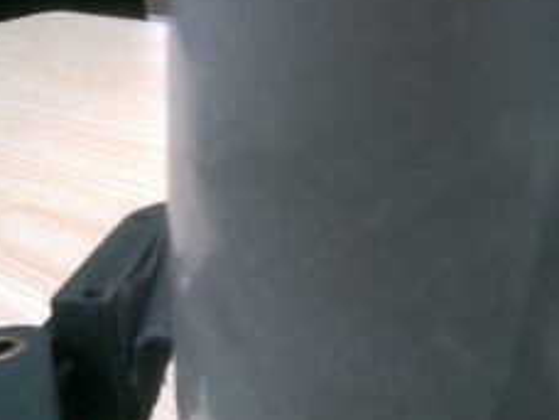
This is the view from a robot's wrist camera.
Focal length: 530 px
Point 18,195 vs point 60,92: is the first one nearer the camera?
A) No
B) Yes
B
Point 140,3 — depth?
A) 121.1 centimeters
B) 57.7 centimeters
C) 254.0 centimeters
A
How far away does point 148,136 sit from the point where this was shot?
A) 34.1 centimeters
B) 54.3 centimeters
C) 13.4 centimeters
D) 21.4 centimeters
A
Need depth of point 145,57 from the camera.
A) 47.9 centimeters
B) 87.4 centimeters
A
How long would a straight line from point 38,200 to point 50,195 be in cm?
0.6 centimeters
